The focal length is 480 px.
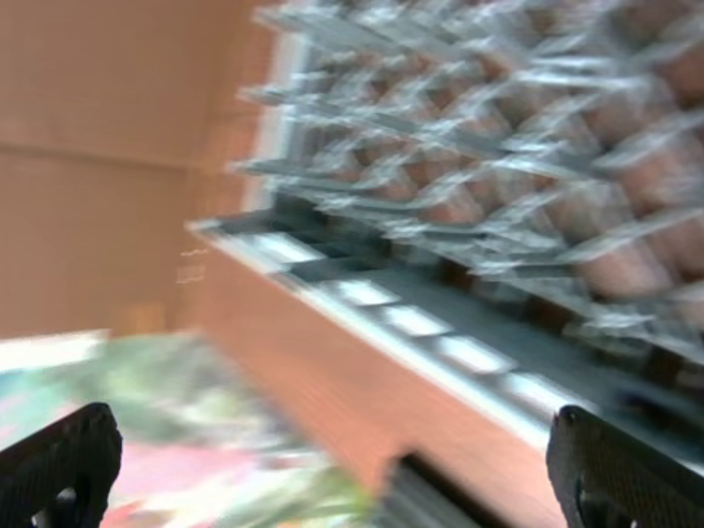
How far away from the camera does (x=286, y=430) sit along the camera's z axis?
868mm

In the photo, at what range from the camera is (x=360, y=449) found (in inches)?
15.77

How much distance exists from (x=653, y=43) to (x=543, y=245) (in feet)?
0.366

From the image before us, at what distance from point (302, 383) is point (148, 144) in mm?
307

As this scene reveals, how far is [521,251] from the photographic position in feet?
0.856

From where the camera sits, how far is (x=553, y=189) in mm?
276

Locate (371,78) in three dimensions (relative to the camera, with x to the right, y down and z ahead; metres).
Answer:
(0.014, -0.134, 0.345)

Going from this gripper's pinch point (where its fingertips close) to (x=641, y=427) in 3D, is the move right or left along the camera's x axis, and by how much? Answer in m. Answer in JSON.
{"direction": "right", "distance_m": 0.138}

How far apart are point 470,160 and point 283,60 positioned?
190 mm

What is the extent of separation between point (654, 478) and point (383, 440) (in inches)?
13.19

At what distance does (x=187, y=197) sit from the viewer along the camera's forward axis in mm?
565

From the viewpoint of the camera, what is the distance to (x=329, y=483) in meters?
1.040

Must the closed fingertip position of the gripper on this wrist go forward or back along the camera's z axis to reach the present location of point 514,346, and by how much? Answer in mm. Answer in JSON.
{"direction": "forward", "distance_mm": 169}

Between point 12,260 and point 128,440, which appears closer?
point 12,260

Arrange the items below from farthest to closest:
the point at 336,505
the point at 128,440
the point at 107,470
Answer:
the point at 336,505
the point at 128,440
the point at 107,470

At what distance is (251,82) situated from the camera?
1.643 ft

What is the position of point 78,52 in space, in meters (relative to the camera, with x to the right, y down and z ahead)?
(-0.259, -0.201, 0.435)

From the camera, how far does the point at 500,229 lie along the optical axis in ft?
0.961

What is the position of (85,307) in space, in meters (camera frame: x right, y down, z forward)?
(-0.304, 0.049, 0.526)

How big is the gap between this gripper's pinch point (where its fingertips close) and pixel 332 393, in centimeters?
33.8

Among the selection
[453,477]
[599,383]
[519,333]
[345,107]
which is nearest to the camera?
[599,383]

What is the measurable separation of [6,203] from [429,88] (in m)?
0.405

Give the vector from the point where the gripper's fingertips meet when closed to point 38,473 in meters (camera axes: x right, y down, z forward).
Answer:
(-0.042, -0.002, -0.025)

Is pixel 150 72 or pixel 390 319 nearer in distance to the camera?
pixel 390 319

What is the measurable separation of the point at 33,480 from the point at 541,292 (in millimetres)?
267

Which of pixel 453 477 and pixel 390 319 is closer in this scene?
pixel 390 319

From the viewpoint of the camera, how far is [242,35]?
511 mm
